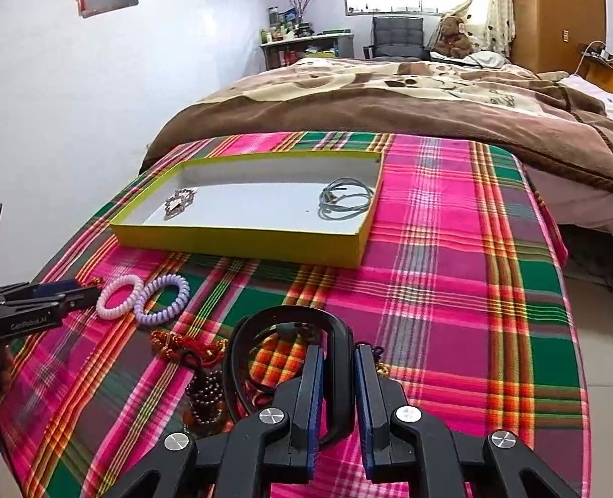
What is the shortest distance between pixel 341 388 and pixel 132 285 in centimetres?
23.9

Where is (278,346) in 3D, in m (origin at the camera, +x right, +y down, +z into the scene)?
(-0.018, 0.061, 0.189)

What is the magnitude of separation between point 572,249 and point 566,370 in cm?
100.0

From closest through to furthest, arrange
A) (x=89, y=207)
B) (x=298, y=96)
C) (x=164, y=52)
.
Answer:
(x=298, y=96) → (x=89, y=207) → (x=164, y=52)

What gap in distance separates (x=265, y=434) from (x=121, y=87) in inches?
73.34

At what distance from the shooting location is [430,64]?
122.8cm

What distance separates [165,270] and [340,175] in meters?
0.209

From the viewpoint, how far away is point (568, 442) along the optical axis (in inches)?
3.84

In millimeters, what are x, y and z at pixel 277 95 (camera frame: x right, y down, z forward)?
(-103, -510, 933)

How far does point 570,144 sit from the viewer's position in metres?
0.540

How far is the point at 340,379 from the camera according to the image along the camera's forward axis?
0.103 m

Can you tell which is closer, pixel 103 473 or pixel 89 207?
pixel 103 473

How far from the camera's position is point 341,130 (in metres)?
0.748

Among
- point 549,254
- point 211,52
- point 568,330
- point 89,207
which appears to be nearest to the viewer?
point 568,330

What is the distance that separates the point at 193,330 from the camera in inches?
8.27

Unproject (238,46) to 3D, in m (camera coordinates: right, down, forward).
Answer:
(-0.596, -1.675, 2.110)

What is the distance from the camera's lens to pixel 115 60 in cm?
120.4

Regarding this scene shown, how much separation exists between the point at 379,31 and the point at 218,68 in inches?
56.36

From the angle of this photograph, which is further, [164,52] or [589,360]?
[164,52]

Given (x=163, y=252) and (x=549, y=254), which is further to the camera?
(x=163, y=252)

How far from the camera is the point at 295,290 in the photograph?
224 millimetres

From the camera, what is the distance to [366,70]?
1.251 m

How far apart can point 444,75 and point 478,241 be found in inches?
50.82
